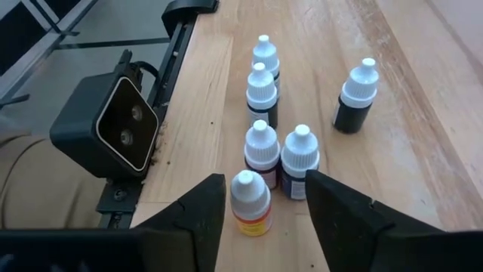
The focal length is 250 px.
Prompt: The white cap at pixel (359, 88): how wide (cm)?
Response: 1.7 cm.

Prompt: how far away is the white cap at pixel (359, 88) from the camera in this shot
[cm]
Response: 12.8 cm.

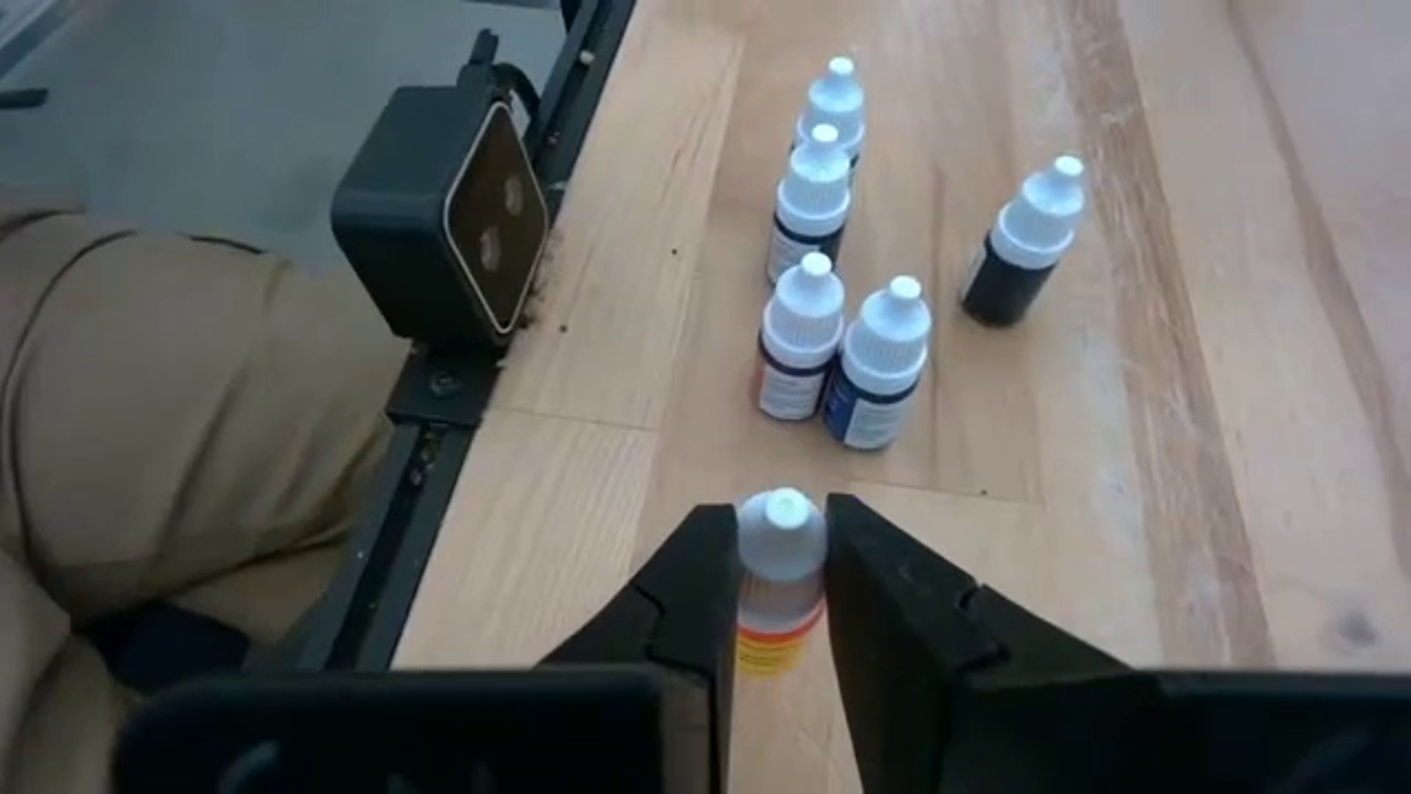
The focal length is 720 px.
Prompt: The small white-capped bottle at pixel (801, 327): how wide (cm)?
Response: 1.7 cm.

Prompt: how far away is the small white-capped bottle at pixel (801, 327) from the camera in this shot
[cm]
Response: 15.0 cm.

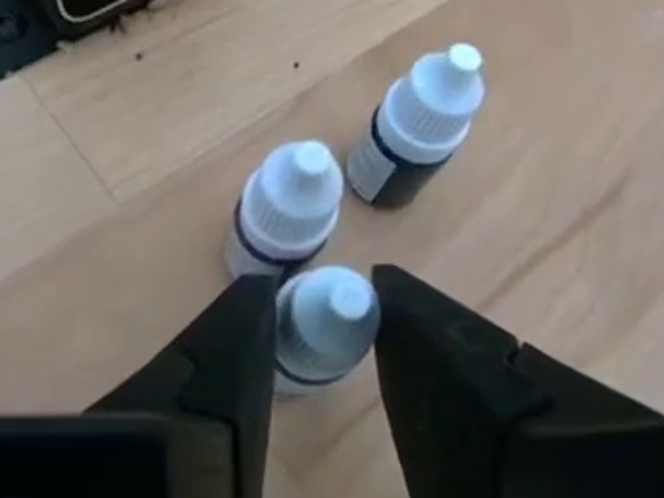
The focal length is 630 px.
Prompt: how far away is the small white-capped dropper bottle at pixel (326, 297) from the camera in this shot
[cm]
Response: 9.6 cm.

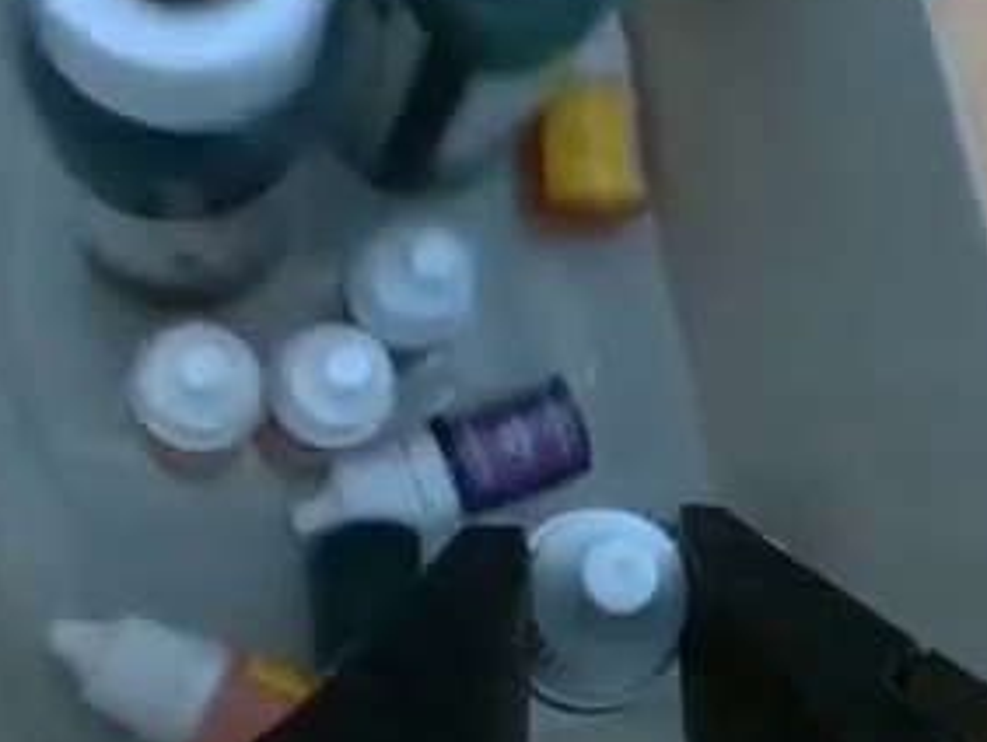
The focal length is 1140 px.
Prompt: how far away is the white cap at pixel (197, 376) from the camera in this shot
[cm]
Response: 17.6 cm.

